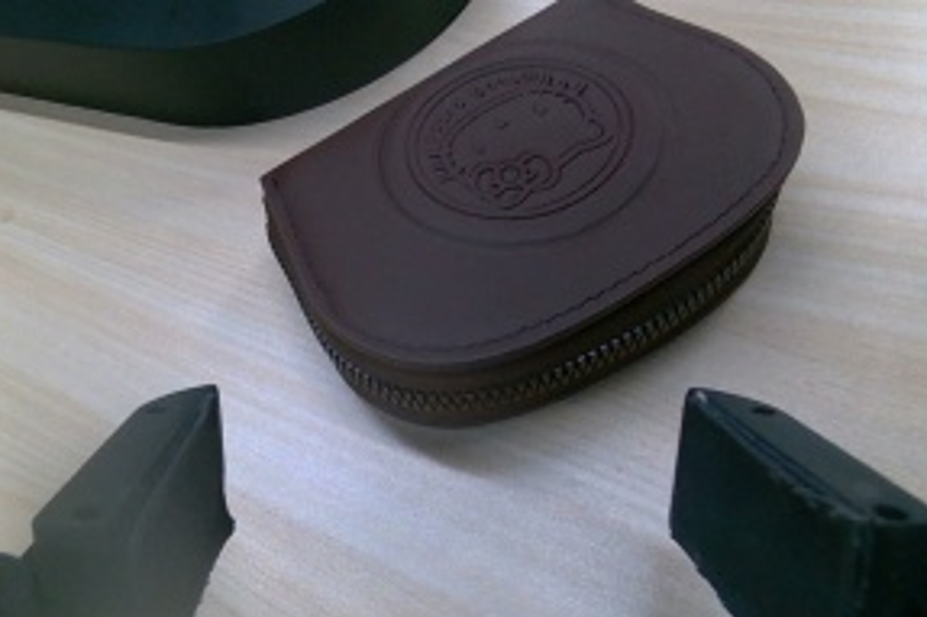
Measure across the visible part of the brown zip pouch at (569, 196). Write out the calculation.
True size: about 10.7 cm
Opposite edges: (324, 341), (777, 73)
Size in the image = sqrt((777 - 324)^2 + (341 - 73)^2) = 526 px
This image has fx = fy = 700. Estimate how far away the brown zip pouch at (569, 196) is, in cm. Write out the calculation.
Depth = focal length * true size / size in the image = 700 * 10.7 / 526 = 14.2 cm
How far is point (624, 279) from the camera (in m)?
0.13
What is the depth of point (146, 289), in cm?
19.6
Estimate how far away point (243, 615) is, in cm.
14.3
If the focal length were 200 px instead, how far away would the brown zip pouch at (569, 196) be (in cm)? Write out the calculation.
Depth = focal length * true size / size in the image = 200 * 10.7 / 526 = 4.1 cm
